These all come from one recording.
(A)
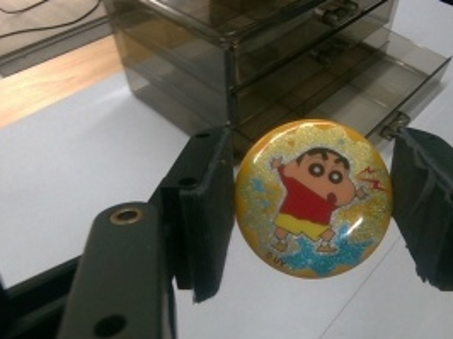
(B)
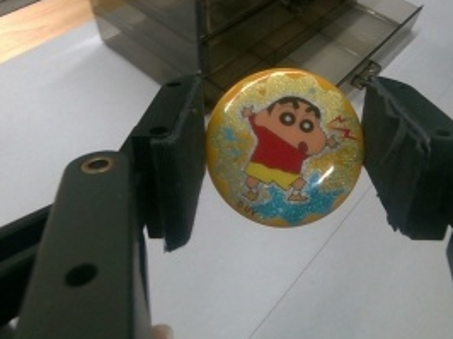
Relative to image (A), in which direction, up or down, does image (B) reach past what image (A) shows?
Down

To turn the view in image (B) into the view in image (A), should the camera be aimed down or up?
Up

